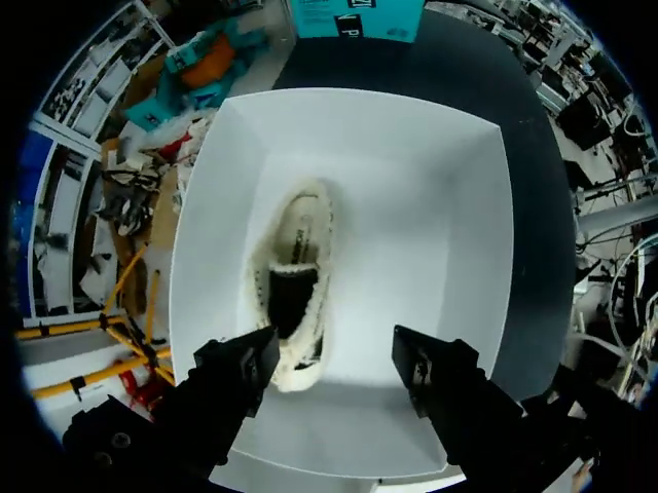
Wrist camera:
1. Which one's nearer, the surface at (147, 255) or the surface at (288, 417)? Use a full sentence.
Comparing the surface at (147, 255) and the surface at (288, 417), the smaller distance from the camera belongs to the surface at (288, 417).
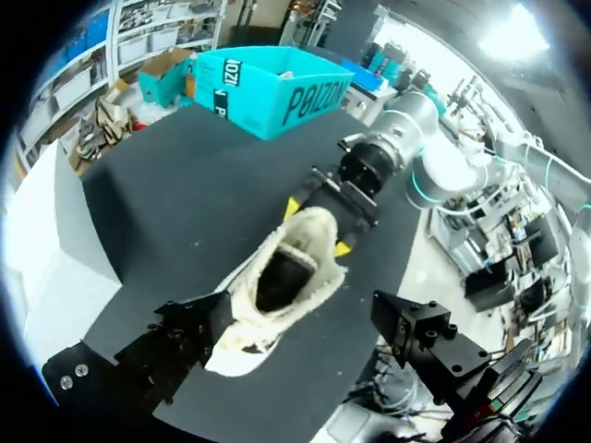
2. Which one's nearer, the surface at (434, 225) or the surface at (223, 215)? Use a full sentence.
Comparing the surface at (434, 225) and the surface at (223, 215), the smaller distance from the camera belongs to the surface at (223, 215).
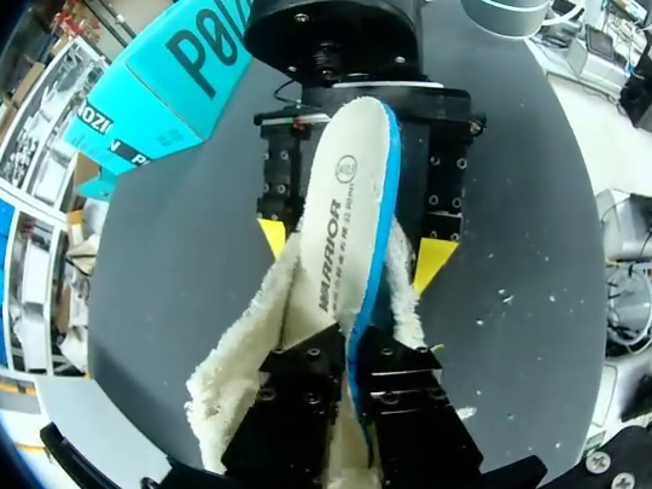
3. Which one's nearer, the surface at (203, 336) or the surface at (434, 150)? Use a full sentence.
Comparing the surface at (203, 336) and the surface at (434, 150), the smaller distance from the camera belongs to the surface at (434, 150).
